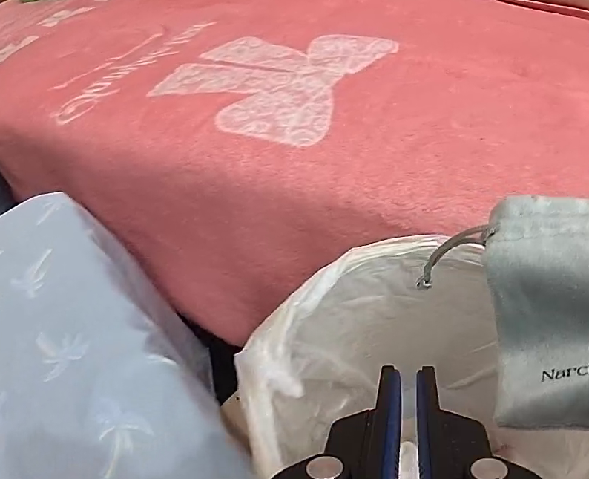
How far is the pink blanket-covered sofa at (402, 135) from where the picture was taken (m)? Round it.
About 0.39 metres.
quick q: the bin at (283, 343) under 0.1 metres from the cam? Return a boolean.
False
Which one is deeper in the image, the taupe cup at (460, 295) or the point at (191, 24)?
No taupe cup visible.
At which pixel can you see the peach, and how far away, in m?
Not in frame.
